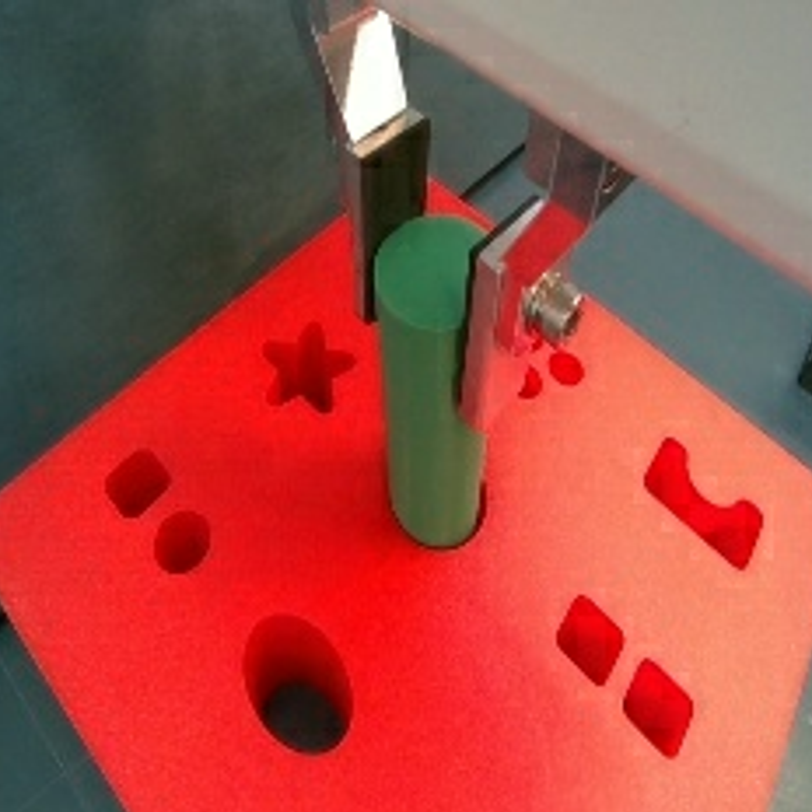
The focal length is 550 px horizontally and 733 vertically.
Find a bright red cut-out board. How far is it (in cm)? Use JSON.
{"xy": [635, 747], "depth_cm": 16.3}
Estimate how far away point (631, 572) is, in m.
0.189
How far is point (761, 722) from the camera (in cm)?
17.0
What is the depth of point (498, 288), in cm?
10.7
